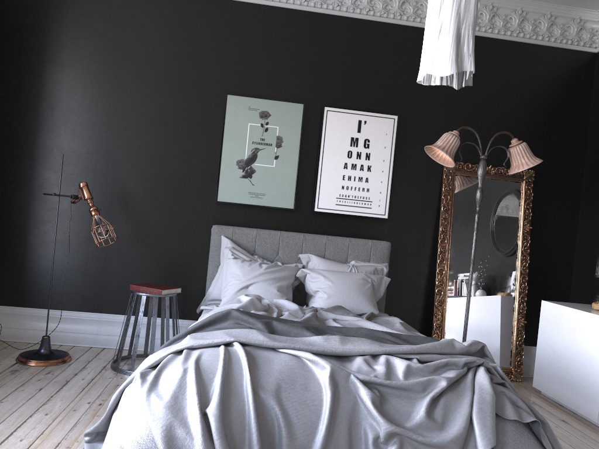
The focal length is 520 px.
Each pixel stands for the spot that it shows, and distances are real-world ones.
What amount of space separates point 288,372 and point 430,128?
11.7 ft

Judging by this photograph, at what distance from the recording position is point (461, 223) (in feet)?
17.6

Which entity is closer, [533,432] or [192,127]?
[533,432]

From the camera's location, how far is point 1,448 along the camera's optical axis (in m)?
2.83

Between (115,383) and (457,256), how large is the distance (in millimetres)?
3448

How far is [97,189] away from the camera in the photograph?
5029 millimetres

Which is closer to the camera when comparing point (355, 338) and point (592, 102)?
point (355, 338)

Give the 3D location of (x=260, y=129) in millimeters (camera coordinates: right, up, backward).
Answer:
(-385, 1044, -5135)

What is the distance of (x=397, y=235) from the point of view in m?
5.37

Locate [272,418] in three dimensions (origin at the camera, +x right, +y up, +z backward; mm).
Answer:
(-126, -874, -2461)

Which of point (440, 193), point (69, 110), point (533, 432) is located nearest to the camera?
point (533, 432)

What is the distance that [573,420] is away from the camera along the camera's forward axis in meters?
4.26

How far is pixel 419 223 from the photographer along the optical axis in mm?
5388

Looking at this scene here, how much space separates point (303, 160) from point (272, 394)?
10.3 ft

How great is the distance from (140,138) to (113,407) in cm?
295

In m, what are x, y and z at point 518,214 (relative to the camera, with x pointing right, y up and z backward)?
(2.30, 0.22, -5.44)

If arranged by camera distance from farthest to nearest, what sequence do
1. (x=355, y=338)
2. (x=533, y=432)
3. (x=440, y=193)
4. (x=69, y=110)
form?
(x=440, y=193) → (x=69, y=110) → (x=355, y=338) → (x=533, y=432)

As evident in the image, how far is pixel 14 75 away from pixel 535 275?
5610 millimetres

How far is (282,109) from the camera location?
515 centimetres

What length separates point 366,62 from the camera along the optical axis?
5.28 metres

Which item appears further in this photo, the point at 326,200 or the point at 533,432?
the point at 326,200

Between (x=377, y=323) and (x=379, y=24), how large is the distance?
10.2 feet

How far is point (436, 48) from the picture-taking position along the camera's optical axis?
158 cm
